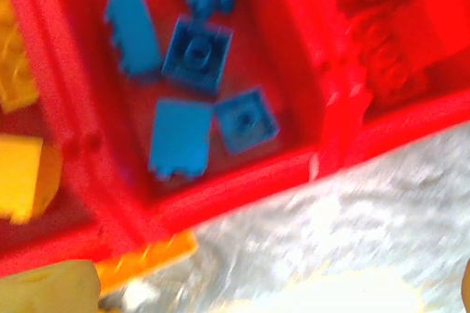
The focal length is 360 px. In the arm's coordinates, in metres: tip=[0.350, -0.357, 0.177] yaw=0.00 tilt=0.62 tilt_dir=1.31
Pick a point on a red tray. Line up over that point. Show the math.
Red tray: pixel (241, 184)
Going straight down, the gripper lands at: (237, 229)
Offset right in the image ≈ -0.001 m
Offset up in the image ≈ 0.028 m
Image right, in the arm's axes = (cos(yaw), sin(yaw)) = (cos(0.00), sin(0.00)) = (1.000, 0.000)
Image up, in the arm's axes = (-sin(yaw), cos(yaw)) = (0.000, 1.000)
Move = offset right × image right + offset up × image up = -0.001 × (1.000, 0.000) + 0.028 × (0.000, 1.000) = (-0.001, 0.028) m
New position = tip + move = (0.350, -0.357) + (-0.001, 0.028) = (0.349, -0.329) m
Distance to move = √((-0.001)² + 0.028²) = 0.028 m
Lined up before the move (within 0.02 m)? 0.028 ≥ 0.02, so no
